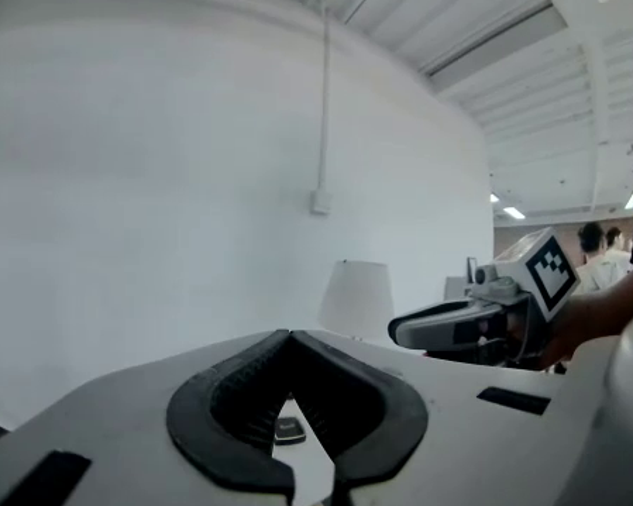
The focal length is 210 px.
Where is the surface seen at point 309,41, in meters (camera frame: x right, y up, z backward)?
(0.006, 1.138, -0.838)

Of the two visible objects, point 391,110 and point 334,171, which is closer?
point 334,171

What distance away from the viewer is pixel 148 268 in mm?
585

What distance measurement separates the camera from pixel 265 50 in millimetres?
727

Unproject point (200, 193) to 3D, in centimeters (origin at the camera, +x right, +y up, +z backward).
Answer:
(-40.2, 20.4, -65.6)

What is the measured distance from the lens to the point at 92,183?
1.513 ft

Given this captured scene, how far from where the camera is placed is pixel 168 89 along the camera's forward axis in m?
0.55

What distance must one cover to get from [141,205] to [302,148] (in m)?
0.67

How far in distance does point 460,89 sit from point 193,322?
2282 millimetres

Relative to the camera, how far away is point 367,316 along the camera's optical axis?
0.52 meters

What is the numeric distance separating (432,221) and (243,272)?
3.828 ft

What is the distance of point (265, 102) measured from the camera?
29.43 inches

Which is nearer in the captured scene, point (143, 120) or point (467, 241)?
point (143, 120)

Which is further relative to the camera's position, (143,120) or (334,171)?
(334,171)

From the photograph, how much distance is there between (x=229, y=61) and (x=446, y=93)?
1.68 metres

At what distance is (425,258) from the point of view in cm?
126.0

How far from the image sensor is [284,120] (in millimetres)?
792

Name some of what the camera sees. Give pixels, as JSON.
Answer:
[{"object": "compact", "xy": [289, 430]}]
